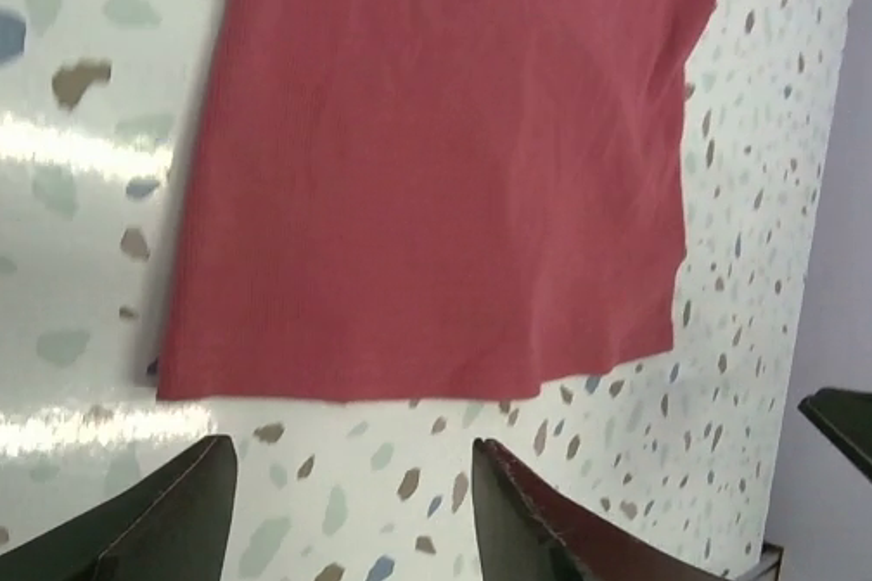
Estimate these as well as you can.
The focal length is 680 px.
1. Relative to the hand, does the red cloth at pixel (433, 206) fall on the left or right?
right
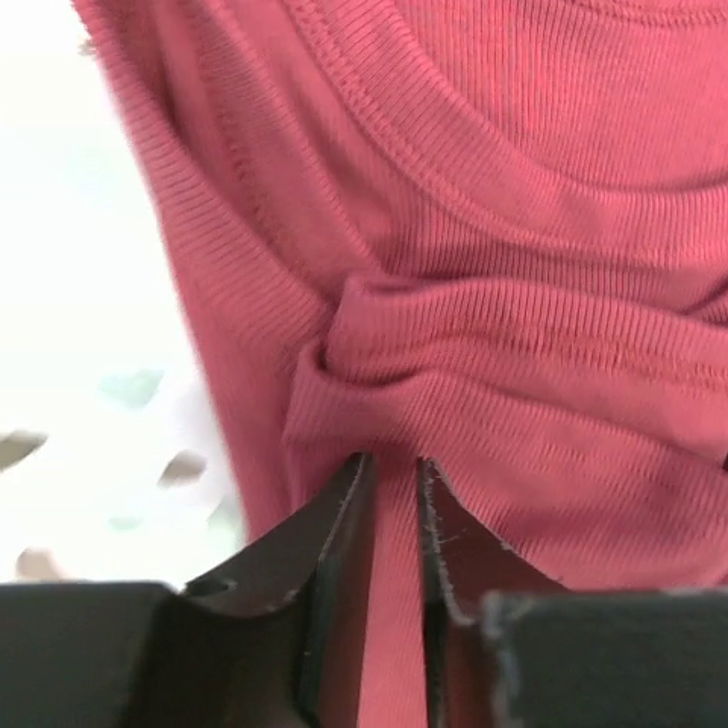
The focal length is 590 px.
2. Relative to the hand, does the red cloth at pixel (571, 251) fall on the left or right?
right
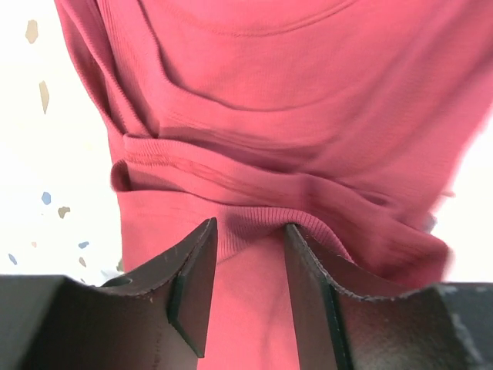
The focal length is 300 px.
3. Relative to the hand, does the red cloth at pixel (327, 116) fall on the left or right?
right
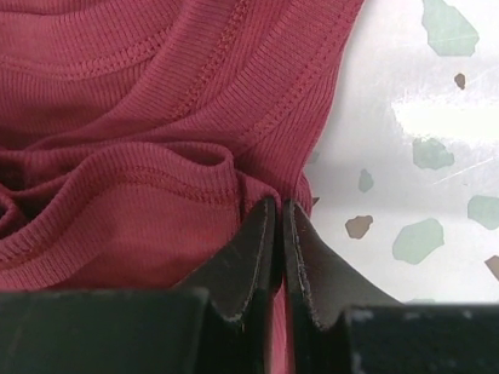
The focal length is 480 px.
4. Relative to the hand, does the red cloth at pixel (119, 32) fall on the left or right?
left
